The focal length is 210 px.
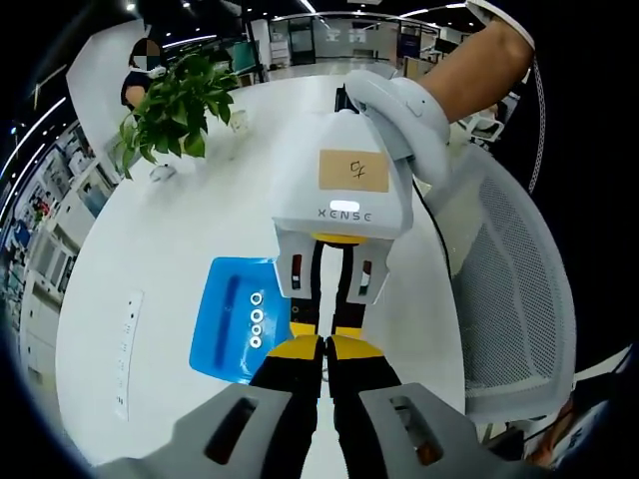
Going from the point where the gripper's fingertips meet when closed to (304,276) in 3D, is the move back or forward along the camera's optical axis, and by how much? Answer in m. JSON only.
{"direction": "forward", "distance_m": 0.038}

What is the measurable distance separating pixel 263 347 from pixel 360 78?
0.302 metres

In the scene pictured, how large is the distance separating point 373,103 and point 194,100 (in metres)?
0.508

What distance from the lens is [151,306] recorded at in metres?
0.288

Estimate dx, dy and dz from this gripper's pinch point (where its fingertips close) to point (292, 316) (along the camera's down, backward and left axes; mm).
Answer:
(2, -43, 29)

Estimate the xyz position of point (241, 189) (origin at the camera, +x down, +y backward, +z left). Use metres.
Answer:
(-0.119, -0.454, 0.192)

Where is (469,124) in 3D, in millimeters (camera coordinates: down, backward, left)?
(-1067, -1373, -1340)

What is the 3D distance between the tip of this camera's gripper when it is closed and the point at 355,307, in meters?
0.047

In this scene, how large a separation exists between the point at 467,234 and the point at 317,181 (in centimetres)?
36.9

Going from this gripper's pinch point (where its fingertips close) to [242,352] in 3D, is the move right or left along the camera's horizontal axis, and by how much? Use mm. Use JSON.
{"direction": "left", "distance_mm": 118}

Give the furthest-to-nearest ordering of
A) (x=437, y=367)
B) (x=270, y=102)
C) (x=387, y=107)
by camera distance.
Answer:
(x=270, y=102) > (x=437, y=367) > (x=387, y=107)

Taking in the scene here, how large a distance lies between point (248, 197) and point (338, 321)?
367 mm

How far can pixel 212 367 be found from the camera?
223mm

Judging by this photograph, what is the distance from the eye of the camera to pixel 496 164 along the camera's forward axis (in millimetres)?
243

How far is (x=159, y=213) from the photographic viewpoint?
0.439m

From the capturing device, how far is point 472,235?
12.48 inches

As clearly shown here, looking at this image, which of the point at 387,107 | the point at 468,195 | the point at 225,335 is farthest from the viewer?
the point at 468,195

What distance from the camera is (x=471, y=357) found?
9.65 inches

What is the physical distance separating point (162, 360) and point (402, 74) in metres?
6.142

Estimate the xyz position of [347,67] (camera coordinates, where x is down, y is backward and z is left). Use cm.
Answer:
(-421.6, -383.8, -58.3)

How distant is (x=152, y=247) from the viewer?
1.217 ft

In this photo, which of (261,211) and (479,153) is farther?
(261,211)

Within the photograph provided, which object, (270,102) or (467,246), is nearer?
(467,246)

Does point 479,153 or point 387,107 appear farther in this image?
point 479,153

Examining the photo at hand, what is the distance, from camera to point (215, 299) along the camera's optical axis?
0.269 m

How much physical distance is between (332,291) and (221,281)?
0.171 meters

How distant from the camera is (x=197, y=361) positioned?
0.202 metres
